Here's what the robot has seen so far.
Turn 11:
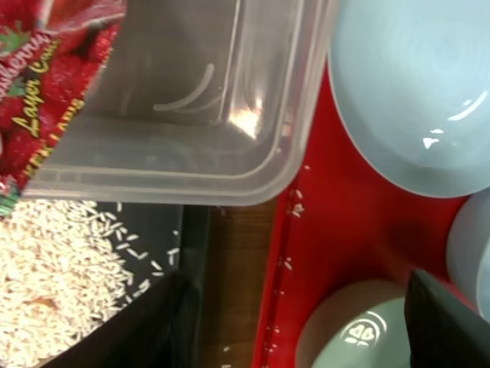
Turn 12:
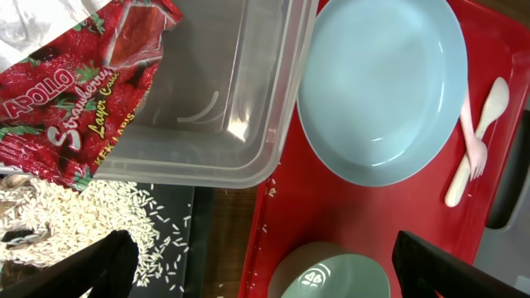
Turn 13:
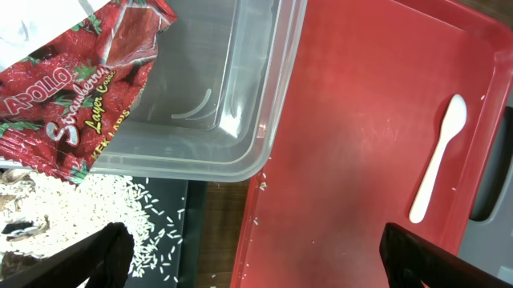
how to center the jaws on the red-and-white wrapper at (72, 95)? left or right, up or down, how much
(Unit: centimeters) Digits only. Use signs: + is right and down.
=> -8.1, -4.2
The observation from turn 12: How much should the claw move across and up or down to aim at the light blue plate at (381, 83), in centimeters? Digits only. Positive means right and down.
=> 11.1, -1.7
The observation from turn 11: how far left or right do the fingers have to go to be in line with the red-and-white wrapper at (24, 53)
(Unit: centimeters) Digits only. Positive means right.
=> -8.4
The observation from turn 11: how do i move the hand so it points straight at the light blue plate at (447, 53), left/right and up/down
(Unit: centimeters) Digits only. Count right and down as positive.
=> 9.6, -1.6
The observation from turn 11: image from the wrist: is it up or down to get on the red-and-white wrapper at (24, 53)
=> up
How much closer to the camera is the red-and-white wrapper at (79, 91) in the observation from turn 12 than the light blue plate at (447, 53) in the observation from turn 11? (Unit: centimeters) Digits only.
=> 14.4
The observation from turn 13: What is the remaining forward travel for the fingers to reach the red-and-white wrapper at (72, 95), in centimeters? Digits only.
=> 4.1
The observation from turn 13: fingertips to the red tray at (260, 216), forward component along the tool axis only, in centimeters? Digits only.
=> 12.6
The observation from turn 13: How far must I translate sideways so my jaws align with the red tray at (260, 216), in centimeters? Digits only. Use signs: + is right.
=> 0.4
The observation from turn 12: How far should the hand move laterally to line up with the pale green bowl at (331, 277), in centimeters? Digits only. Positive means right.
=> 7.1
